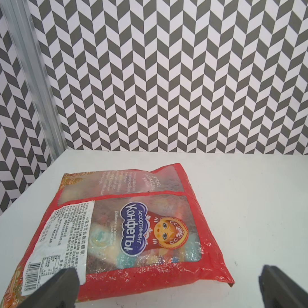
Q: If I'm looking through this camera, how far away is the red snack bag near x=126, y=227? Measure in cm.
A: 21.5 centimeters
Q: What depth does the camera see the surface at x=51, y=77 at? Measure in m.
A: 0.425 meters
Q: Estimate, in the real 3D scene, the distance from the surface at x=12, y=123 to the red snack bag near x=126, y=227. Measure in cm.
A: 32.6 centimeters
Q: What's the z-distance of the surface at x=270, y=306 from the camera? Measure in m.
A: 0.083 meters
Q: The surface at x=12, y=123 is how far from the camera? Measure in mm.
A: 374 millimeters
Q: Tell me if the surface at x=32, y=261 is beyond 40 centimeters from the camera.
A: No
